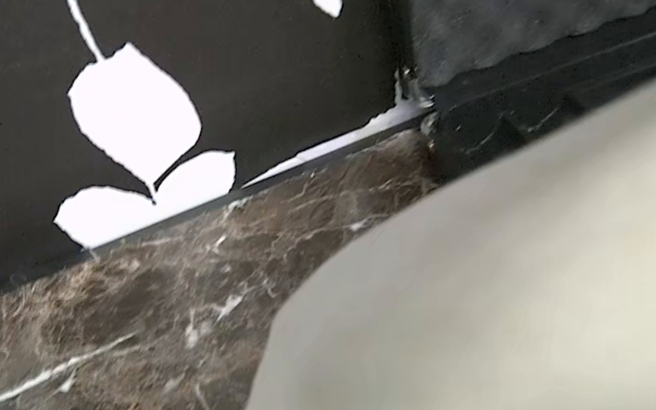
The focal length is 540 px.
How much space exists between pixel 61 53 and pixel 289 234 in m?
0.174

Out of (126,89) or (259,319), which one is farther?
(126,89)

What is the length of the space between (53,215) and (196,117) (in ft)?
0.413

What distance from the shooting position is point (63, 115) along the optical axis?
36.4cm

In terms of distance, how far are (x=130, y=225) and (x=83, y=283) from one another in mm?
73

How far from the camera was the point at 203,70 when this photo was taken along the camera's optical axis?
386 millimetres

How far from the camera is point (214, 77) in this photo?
0.392 metres

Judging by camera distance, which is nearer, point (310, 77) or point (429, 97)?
point (429, 97)

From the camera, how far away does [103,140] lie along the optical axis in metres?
0.383

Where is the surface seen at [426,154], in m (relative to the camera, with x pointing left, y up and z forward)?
(-0.068, 0.031, 0.399)

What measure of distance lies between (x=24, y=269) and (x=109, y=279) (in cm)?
8.2

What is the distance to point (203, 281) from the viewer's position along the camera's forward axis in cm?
34.5

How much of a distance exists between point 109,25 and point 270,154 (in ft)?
0.476

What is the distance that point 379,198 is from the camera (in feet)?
1.222

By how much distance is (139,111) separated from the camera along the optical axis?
0.384 m

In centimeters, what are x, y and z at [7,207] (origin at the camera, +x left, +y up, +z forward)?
(22.7, -0.3, 38.0)

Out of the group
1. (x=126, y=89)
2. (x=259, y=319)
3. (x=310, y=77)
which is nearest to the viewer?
(x=259, y=319)

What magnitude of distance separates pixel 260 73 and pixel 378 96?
0.100 m

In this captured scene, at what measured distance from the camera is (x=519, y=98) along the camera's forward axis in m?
0.377

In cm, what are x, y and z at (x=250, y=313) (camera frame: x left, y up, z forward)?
(4.7, -6.2, 32.1)

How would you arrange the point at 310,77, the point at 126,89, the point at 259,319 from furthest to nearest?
1. the point at 310,77
2. the point at 126,89
3. the point at 259,319

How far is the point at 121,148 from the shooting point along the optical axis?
1.287 ft
